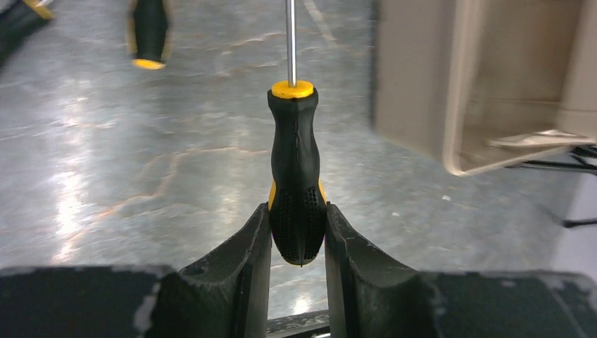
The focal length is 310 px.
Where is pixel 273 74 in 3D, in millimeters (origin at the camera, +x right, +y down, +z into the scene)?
(-26, -84, 265)

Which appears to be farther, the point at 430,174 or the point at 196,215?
the point at 430,174

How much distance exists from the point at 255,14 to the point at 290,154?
18.4 cm

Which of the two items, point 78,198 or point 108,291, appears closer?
point 108,291

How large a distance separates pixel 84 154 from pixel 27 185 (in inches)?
1.53

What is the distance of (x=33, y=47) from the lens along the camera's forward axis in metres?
0.19

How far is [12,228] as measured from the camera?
203mm

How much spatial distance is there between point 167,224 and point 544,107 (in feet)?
1.30

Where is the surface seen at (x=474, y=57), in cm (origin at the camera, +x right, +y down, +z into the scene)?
(21.7, -14.3, 38.3)

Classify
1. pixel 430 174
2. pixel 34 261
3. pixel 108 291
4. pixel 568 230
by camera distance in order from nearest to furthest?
pixel 108 291 → pixel 34 261 → pixel 430 174 → pixel 568 230

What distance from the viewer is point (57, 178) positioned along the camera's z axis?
0.684ft

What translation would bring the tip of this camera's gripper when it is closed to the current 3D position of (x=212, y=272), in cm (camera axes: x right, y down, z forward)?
(-1.8, 0.4, -8.2)

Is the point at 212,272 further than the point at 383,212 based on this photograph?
No

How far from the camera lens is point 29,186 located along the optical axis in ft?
0.66

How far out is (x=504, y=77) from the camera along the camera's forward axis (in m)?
0.37

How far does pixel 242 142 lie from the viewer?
0.875 ft

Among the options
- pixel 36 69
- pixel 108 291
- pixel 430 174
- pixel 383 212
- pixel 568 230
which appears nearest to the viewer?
pixel 108 291

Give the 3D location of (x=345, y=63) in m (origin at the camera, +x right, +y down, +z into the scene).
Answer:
(0.041, -0.105, 0.297)

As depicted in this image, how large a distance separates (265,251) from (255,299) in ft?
0.07

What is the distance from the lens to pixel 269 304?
326mm

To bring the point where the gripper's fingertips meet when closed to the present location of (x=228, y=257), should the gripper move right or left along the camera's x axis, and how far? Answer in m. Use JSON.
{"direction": "left", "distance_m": 0.018}

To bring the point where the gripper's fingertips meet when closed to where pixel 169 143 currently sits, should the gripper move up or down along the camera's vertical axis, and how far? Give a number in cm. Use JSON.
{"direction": "up", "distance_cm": 4.0}

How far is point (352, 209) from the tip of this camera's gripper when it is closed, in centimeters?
20.9

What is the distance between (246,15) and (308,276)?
266 millimetres

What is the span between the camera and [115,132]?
0.22 metres

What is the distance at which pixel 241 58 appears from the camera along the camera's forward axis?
24.8 cm

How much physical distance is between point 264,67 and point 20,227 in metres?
0.21
